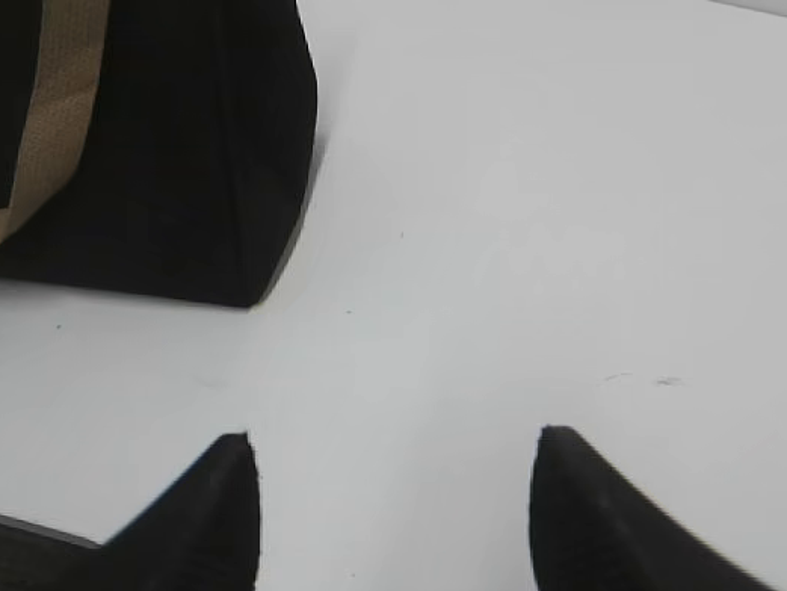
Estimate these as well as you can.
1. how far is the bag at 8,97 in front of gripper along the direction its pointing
~253 mm
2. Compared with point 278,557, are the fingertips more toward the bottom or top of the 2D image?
top
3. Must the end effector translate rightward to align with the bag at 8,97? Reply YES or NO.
NO
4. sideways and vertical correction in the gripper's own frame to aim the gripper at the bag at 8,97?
left: 170 mm / up: 32 mm
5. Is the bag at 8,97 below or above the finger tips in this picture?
above
